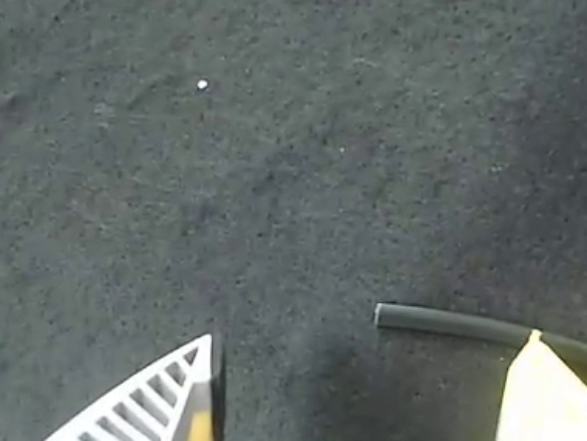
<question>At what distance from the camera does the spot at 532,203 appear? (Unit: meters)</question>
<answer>Around 0.178 m</answer>
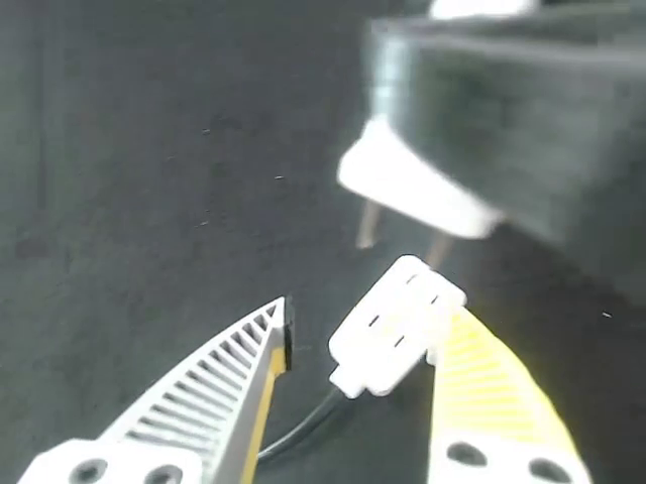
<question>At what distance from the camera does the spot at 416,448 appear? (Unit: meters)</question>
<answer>Around 0.188 m</answer>
